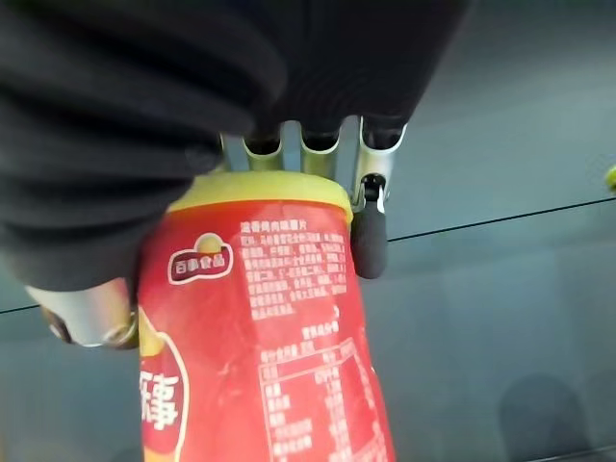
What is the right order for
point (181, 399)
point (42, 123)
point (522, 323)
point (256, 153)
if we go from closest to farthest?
point (42, 123) < point (181, 399) < point (256, 153) < point (522, 323)

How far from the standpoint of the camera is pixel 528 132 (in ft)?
1.075

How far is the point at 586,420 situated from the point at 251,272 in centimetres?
38.7

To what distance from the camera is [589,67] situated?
33.5 cm

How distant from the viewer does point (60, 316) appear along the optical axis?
0.252ft

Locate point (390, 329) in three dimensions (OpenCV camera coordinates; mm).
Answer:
(97, 83, 304)

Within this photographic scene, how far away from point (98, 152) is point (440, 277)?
320 mm

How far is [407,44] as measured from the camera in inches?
2.39

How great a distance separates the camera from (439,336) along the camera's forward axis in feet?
0.989

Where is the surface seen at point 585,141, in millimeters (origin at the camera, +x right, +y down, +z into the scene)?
(315, -112, 325)

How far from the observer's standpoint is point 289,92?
71mm

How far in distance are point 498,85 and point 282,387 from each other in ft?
1.335

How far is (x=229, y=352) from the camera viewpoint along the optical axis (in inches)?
2.91

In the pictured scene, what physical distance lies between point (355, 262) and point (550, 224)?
0.304 meters

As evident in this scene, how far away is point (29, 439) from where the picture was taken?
0.984 feet

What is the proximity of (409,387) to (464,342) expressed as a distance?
7.0 centimetres

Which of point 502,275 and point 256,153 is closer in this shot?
point 256,153

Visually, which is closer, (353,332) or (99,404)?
(353,332)

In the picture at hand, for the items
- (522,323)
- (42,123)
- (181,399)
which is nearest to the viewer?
(42,123)

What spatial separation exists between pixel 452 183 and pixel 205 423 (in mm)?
333

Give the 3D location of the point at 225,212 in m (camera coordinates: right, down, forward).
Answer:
(-0.018, -0.009, 0.082)

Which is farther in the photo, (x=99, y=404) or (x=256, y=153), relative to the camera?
(x=99, y=404)

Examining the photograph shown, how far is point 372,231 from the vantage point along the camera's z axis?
0.426 ft
